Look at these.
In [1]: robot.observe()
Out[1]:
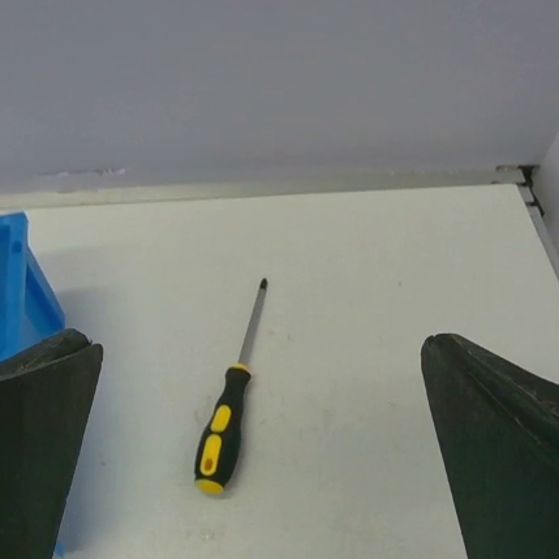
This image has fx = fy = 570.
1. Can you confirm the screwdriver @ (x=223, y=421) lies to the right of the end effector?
No.
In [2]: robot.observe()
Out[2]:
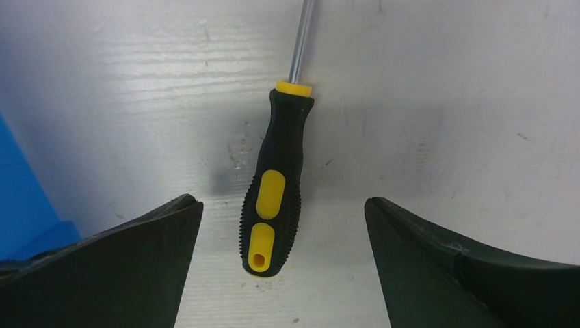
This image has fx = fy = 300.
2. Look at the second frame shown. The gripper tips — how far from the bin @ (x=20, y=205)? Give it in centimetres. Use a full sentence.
Measured from the fingertips, the bin @ (x=20, y=205) is 13.5 centimeters away.
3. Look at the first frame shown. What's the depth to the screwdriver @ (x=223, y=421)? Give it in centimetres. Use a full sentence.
Measured from the camera, the screwdriver @ (x=223, y=421) is 42.4 centimeters away.
